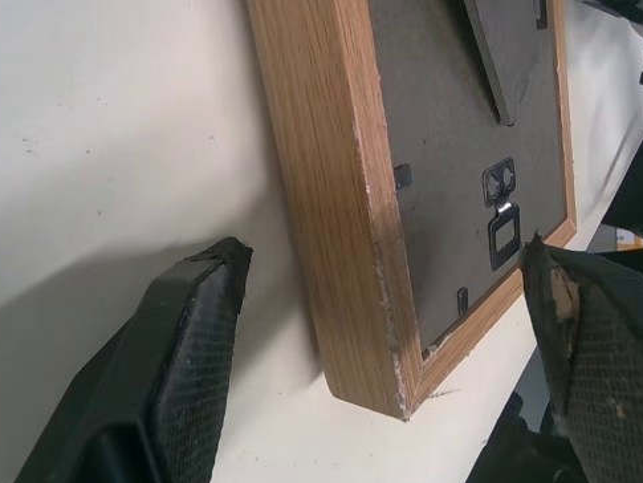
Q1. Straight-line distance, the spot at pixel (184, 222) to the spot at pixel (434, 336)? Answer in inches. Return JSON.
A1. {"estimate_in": 2.4}

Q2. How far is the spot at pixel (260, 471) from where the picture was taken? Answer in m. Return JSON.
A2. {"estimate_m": 0.116}

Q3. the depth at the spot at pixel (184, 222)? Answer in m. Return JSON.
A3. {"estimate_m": 0.097}

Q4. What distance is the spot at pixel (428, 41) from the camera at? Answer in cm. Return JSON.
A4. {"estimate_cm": 11.4}

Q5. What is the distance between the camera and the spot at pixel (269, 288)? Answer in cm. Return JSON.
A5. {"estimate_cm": 11.4}

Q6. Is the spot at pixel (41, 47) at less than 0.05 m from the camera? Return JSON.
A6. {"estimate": false}

